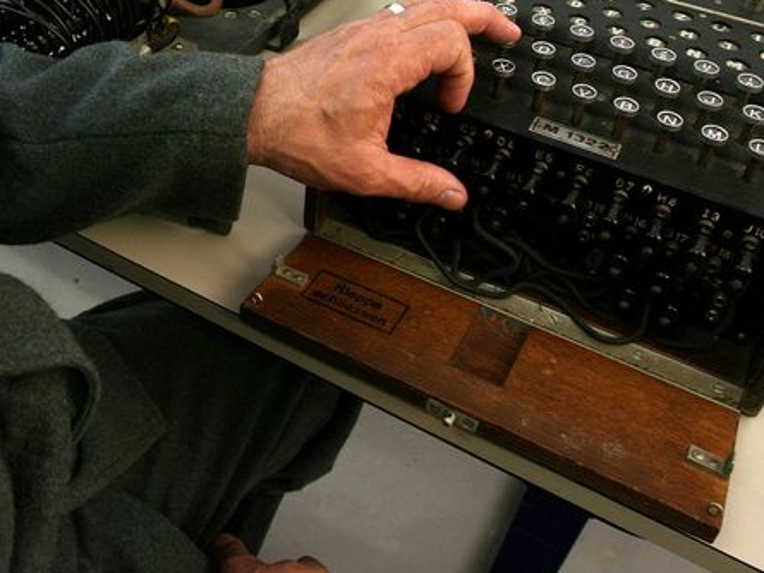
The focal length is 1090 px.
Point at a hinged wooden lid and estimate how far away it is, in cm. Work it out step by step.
Location: (509, 383)
Edge pixels: (268, 277), (725, 482)
Apparent size = √((725 − 268)² + (482 − 277)²) = 501 px
Physical size ≈ 28.3 cm
Distance from the camera = focal length × physical size ÷ apparent size = 1090 × 28.3 ÷ 501 = 61.6 cm
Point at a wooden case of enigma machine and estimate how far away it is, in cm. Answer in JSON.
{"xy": [634, 127], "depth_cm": 62.6}
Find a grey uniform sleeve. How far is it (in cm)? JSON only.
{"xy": [93, 134], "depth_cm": 66.9}
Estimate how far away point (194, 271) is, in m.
0.715
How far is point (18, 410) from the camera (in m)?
0.580
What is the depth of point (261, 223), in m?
0.745
